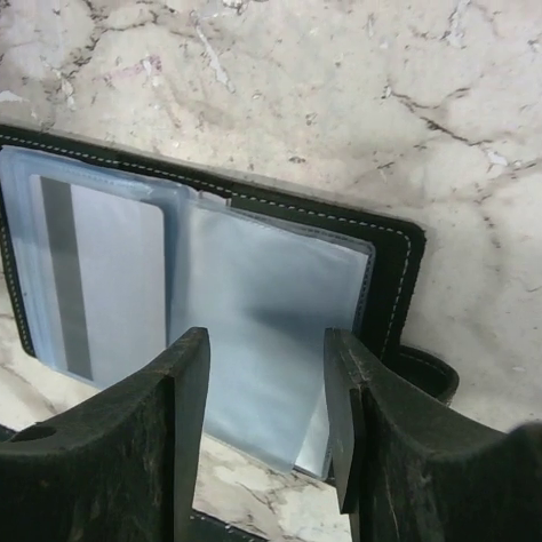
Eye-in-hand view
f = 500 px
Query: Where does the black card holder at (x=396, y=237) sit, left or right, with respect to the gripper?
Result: right
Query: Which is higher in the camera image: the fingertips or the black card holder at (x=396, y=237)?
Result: the black card holder at (x=396, y=237)
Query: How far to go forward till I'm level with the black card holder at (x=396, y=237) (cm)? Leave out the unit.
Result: 1.6
